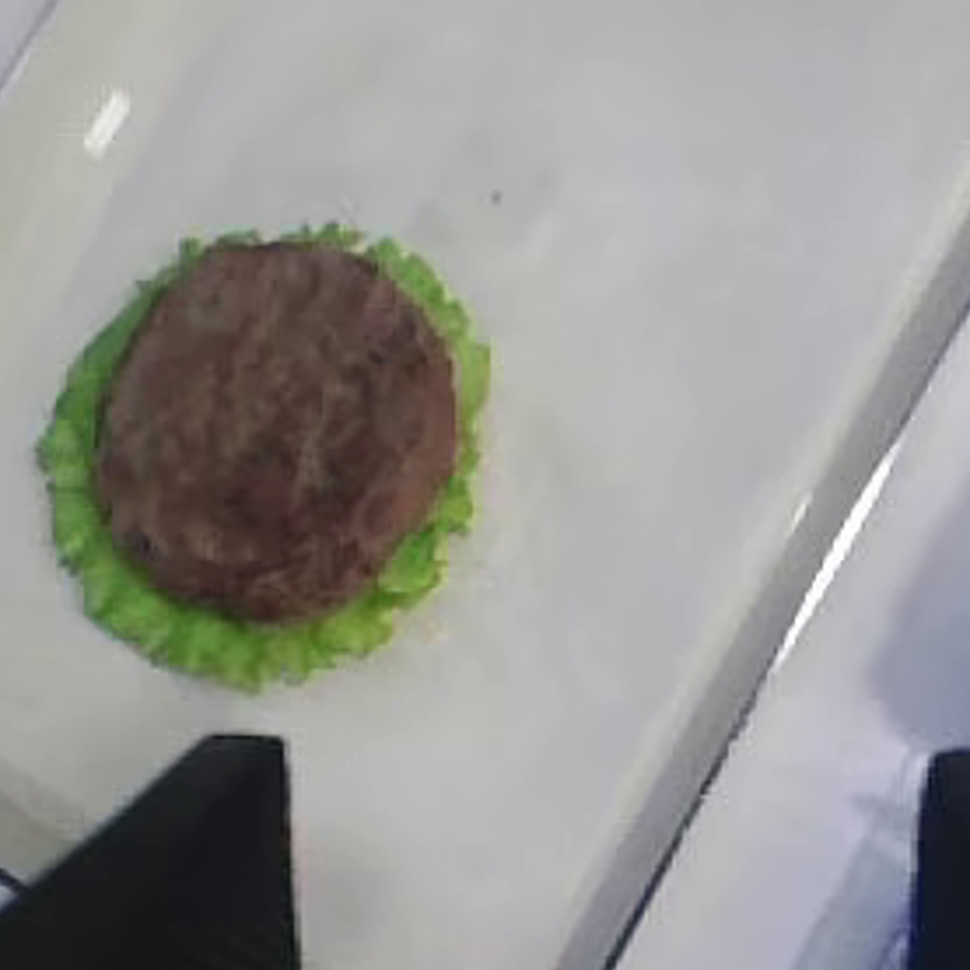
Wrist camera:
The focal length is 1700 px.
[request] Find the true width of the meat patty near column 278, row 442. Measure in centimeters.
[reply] Probably around 8.3 cm.
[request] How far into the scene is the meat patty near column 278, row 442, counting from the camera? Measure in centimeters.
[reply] 40.1 cm from the camera.
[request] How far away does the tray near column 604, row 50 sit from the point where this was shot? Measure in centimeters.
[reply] Roughly 44.5 cm.
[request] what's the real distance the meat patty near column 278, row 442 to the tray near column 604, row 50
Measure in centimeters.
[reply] Estimated: 13.5 cm.
